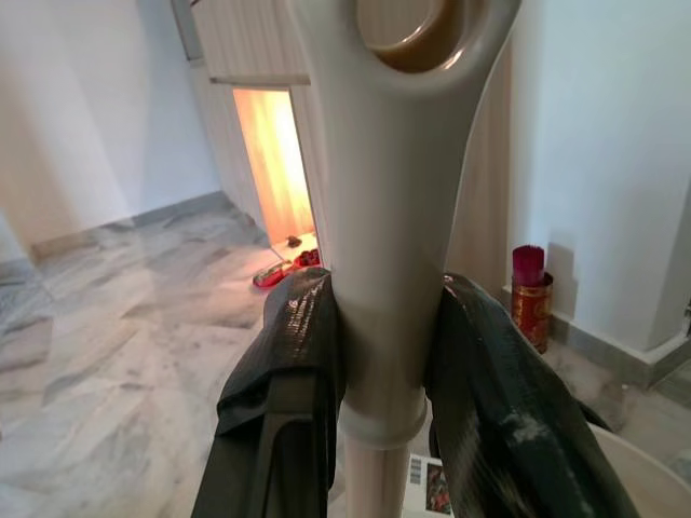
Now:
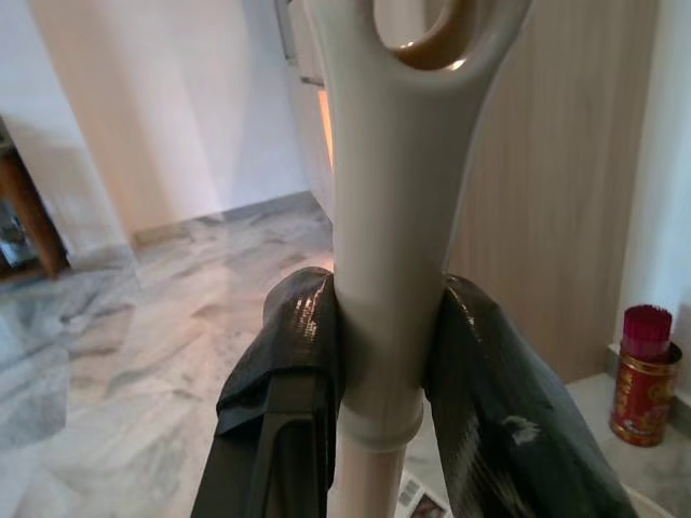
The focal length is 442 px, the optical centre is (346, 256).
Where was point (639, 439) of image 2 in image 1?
hidden
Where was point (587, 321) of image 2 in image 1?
[486, 267]
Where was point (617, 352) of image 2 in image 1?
[509, 289]
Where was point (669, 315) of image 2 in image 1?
[542, 250]
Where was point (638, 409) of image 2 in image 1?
[528, 326]
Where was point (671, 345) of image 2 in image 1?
[545, 274]
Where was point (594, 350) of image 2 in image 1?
[493, 289]
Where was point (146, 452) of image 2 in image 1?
[106, 443]
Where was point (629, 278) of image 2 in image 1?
[513, 229]
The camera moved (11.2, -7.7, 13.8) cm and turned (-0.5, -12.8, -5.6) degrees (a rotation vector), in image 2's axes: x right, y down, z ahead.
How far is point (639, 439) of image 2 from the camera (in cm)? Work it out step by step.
Same point in image 1: hidden, so can't triangulate
Depth: about 89.7 cm
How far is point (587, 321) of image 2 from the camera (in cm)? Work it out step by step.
Same point in image 1: (486, 267)
Lens distortion: small
With the camera's turn undone = (486, 267) rotated by (0.5, 12.8, 5.6) degrees = (603, 284)
Disparity in y = 284 - 321 = -37 px
Pixels from centre = 284 - 256 = 28 px
Depth = (focal length * move down - pixels from centre * move ahead) / disparity = (442 * (-7.7) - 28 * 13.8) / (-37) = (-3403.4 - 386.4) / (-37) = -3789.8 / (-37) = 102.4 cm
